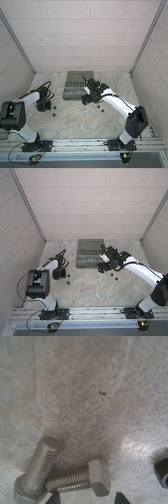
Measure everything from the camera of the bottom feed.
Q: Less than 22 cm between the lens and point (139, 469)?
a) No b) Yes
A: b)
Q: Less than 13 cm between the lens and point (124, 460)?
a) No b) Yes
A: b)
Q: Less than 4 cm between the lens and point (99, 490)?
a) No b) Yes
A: a)
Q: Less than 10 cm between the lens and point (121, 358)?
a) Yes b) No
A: a)
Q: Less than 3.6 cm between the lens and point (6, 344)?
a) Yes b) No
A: b)
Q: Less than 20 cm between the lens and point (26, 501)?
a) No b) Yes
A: b)
